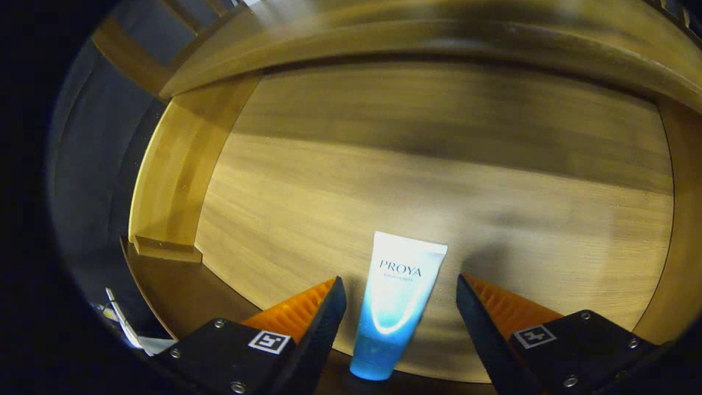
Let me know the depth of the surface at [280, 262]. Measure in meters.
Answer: 0.190
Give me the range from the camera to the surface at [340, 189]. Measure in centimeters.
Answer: 18.1
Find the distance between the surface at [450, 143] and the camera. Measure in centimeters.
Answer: 15.1
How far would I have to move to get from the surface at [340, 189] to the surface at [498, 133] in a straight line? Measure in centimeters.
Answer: 12.4
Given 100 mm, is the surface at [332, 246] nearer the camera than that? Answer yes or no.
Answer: No.
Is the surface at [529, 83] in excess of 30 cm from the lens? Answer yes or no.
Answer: No.
